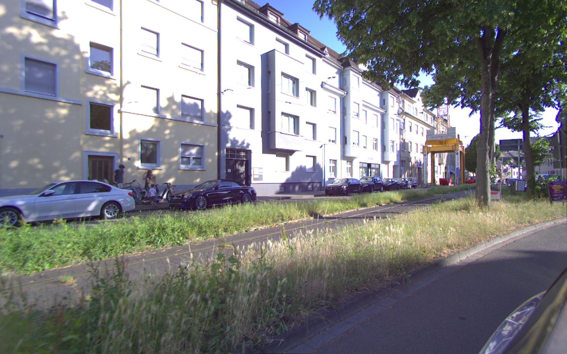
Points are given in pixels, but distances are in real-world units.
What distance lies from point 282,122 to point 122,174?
13.0 m

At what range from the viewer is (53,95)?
1326 centimetres

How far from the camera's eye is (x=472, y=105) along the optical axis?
19.0 m

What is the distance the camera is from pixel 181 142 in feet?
58.8

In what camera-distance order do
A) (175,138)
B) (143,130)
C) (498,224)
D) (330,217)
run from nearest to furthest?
(498,224)
(330,217)
(143,130)
(175,138)

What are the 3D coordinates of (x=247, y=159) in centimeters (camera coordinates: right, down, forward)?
(-241, -104, 2211)

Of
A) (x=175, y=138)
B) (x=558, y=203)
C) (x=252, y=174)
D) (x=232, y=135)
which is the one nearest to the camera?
(x=558, y=203)

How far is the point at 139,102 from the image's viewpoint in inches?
630

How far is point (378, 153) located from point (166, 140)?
30.9 metres

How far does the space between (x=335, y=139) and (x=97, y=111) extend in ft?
74.2

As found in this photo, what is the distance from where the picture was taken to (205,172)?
19.2 m

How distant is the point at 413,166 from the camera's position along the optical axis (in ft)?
172

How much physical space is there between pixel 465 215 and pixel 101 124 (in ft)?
62.1

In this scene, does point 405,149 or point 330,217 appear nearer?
point 330,217

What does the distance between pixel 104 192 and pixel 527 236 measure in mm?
12979

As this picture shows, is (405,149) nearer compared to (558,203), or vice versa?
(558,203)

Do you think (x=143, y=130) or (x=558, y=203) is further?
(x=143, y=130)

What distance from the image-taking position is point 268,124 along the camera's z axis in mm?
23535

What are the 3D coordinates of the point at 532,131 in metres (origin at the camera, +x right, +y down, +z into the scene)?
(14.75, -2.40, 17.12)

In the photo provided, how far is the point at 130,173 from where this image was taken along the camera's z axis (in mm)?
15588

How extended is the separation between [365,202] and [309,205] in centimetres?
488

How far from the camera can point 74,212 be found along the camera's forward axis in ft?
32.6

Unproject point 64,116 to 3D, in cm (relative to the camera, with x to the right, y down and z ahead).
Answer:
(-986, -251, 1344)
